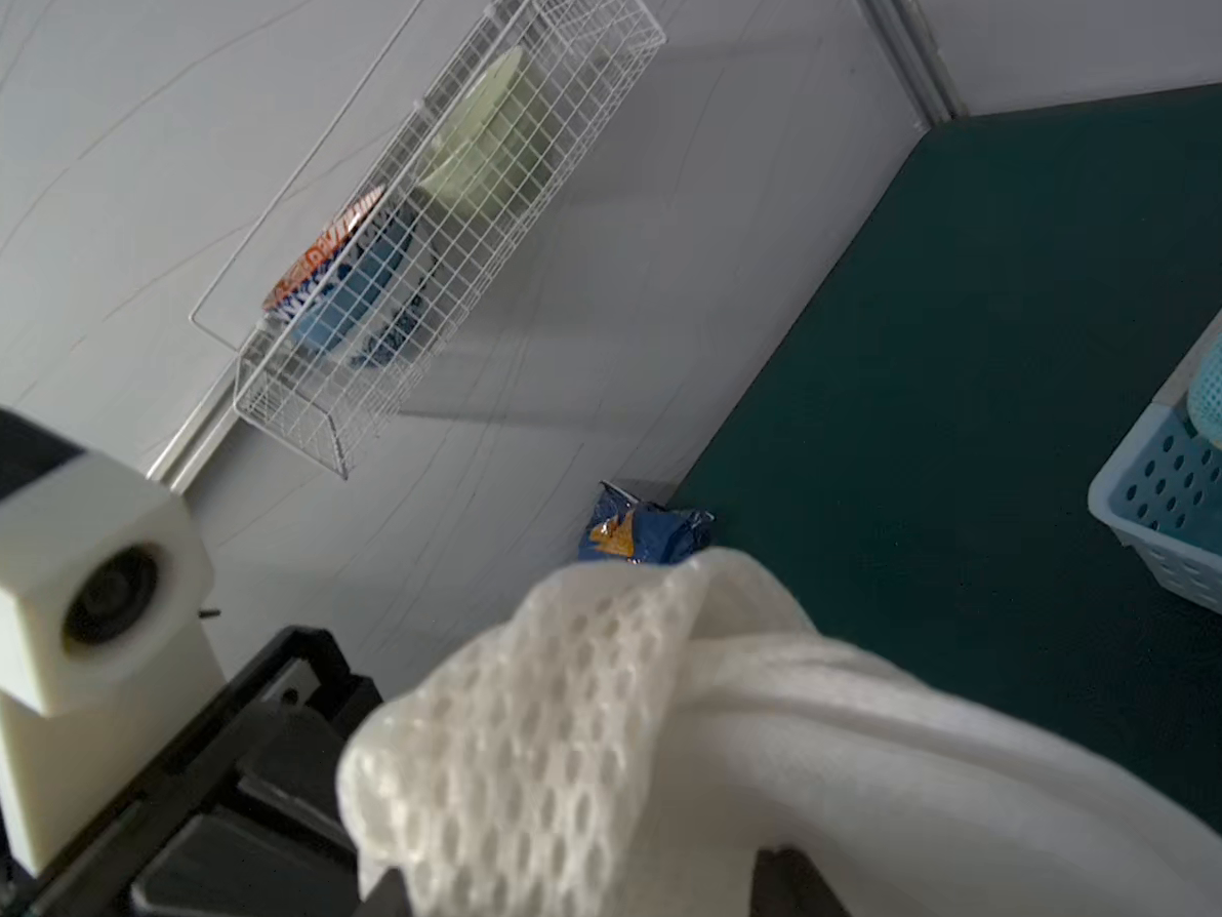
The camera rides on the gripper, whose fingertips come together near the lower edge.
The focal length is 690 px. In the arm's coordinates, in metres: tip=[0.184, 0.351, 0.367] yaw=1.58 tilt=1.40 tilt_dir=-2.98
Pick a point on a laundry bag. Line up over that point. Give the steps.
Laundry bag: at (534, 751)
Spot straight below the gripper: below the picture
Gap right in the picture ~ 0.012 m
Gap up in the picture ~ 0.004 m
Picture right, in the arm's axes = (cos(yaw), sin(yaw)) = (cos(1.58), sin(1.58)) = (-0.009, 1.000)
Picture up, in the arm's axes = (-sin(yaw), cos(yaw)) = (-1.000, -0.009)
Move = gap right * picture right + gap up * picture up = 0.012 * (-0.009, 1.000) + 0.004 * (-1.000, -0.009) = (-0.004, 0.012) m
Goal = tip + move = (0.184, 0.351) + (-0.004, 0.012) = (0.180, 0.363) m
Distance to move = sqrt((-0.004)**2 + 0.012**2) = 0.013 m
Already lined up (within 0.02 m)? 0.013 < 0.02, so yes
